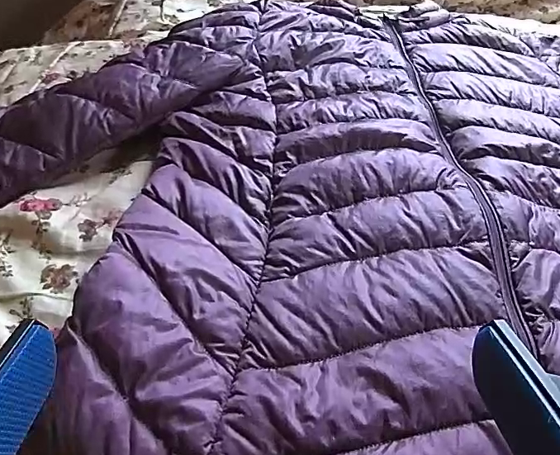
The surface at 259,144 appears at a camera distance of 37.0 cm.
The surface at 2,38 appears at a camera distance of 152.0 cm.
The surface at 19,181 appears at a camera distance of 35.3 cm.
The surface at 102,107 appears at a camera distance of 38.5 cm.
The surface at 534,276 appears at a camera distance of 27.7 cm.
The surface at 161,362 appears at a camera distance of 23.3 cm.
The depth at the surface at 491,144 is 38.0 cm.
